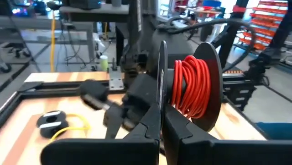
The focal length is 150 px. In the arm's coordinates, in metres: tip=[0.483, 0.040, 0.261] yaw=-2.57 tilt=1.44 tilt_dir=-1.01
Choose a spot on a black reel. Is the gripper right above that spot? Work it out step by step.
Black reel: pixel (213, 82)
Spot straight below the gripper: (160, 109)
Error right in the picture ≈ 0.035 m
Error up in the picture ≈ 0.004 m
Picture right, in the arm's axes = (cos(yaw), sin(yaw)) = (cos(-2.57), sin(-2.57)) = (-0.841, -0.541)
Picture up, in the arm's axes = (-sin(yaw), cos(yaw)) = (0.541, -0.841)
Move = error right × picture right + error up × picture up = 0.035 × (-0.841, -0.541) + 0.004 × (0.541, -0.841) = (-0.027, -0.022) m
New position = tip + move = (0.483, 0.040) + (-0.027, -0.022) = (0.456, 0.018) m
Distance to move = √((-0.027)² + (-0.022)²) = 0.035 m
Lined up (within 0.02 m)? 0.035 ≥ 0.02, so no
